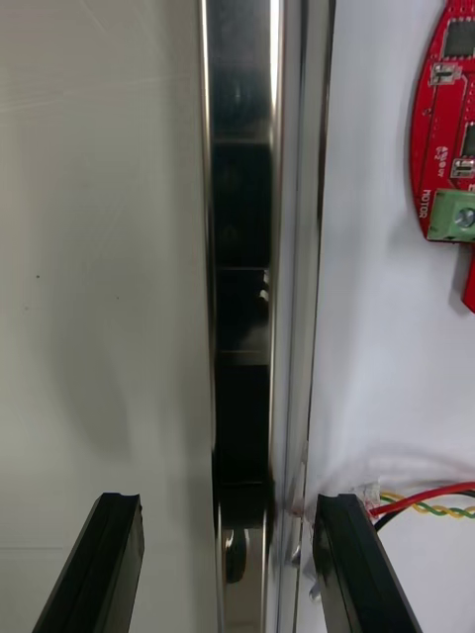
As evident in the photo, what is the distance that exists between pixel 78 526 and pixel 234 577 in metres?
0.07

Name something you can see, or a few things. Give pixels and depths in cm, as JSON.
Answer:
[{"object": "metal tray", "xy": [243, 148], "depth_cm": 5.7}]

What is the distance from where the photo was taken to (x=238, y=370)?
0.07 metres

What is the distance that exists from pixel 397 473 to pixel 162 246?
8.9 cm

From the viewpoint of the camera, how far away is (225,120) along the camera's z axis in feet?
0.18

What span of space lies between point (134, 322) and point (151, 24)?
0.215ft

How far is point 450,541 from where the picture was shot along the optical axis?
11.8cm

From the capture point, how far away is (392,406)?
102 millimetres

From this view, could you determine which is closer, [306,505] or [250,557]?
[250,557]

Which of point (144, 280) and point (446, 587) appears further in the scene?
point (446, 587)

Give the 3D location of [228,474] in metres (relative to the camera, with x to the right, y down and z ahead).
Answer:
(0.000, 0.030, 0.075)

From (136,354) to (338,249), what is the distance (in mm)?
58

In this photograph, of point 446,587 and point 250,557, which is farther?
point 446,587

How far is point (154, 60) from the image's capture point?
0.265ft

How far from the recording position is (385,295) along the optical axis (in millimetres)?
92

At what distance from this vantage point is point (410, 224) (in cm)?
8.7

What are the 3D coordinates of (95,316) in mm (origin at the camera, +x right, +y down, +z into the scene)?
(-34, 0, 100)

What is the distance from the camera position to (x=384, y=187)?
84mm
